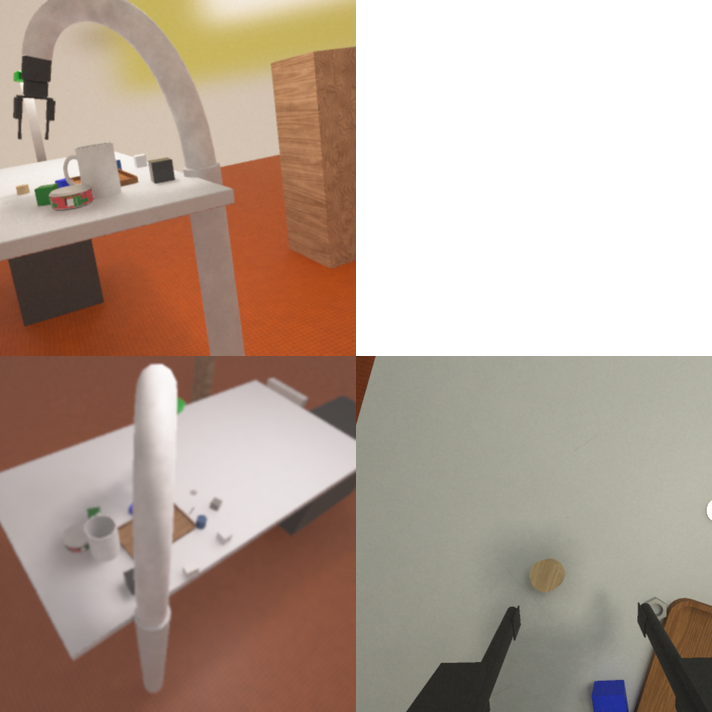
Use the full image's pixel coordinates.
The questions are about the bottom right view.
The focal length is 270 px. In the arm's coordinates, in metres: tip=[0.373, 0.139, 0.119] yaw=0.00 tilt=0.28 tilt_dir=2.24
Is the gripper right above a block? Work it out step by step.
Block: at (610, 697)
Where the gripper would land: (600, 578)
Gap right in the picture ≈ 0.008 m
Gap up in the picture ≈ -0.106 m
Picture right, in the arm's axes = (cos(yaw), sin(yaw)) = (cos(0.00), sin(0.00)) = (1.000, 0.000)
Picture up, in the arm's axes = (-sin(yaw), cos(yaw)) = (0.000, 1.000)
Move = gap right × picture right + gap up × picture up = 0.008 × (1.000, 0.000) + (-0.106) × (0.000, 1.000) = (0.008, -0.106) m
Goal = tip + move = (0.373, 0.139) + (0.008, -0.106) = (0.381, 0.033) m
Length of the move = √(0.008² + (-0.106)²) = 0.106 m
Lined up (within 0.02 m)? 0.106 ≥ 0.02, so no
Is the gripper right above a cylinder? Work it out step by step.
Cylinder: at (547, 575)
Where the gripper would land: (600, 578)
Gap right in the picture ≈ -0.051 m
Gap up in the picture ≈ 0.007 m
Picture right, in the arm's axes = (cos(yaw), sin(yaw)) = (cos(0.00), sin(0.00)) = (1.000, 0.000)
Picture up, in the arm's axes = (-sin(yaw), cos(yaw)) = (0.000, 1.000)
Move = gap right × picture right + gap up × picture up = -0.051 × (1.000, 0.000) + 0.007 × (0.000, 1.000) = (-0.051, 0.007) m
Goal = tip + move = (0.373, 0.139) + (-0.051, 0.007) = (0.322, 0.146) m
Length of the move = √((-0.051)² + 0.007²) = 0.051 m
Lined up (within 0.02 m)? 0.051 ≥ 0.02, so no
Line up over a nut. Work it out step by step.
Nut: at (663, 604)
Where the gripper would land: (600, 578)
Gap right in the picture ≈ 0.061 m
Gap up in the picture ≈ -0.025 m
Picture right, in the arm's axes = (cos(yaw), sin(yaw)) = (cos(0.00), sin(0.00)) = (1.000, 0.000)
Picture up, in the arm's axes = (-sin(yaw), cos(yaw)) = (0.000, 1.000)
Move = gap right × picture right + gap up × picture up = 0.061 × (1.000, 0.000) + (-0.025) × (0.000, 1.000) = (0.061, -0.025) m
Goal = tip + move = (0.373, 0.139) + (0.061, -0.025) = (0.434, 0.114) m
Length of the move = √(0.061² + (-0.025)²) = 0.066 m
Lined up before the move (within 0.02 m)? 0.066 ≥ 0.02, so no
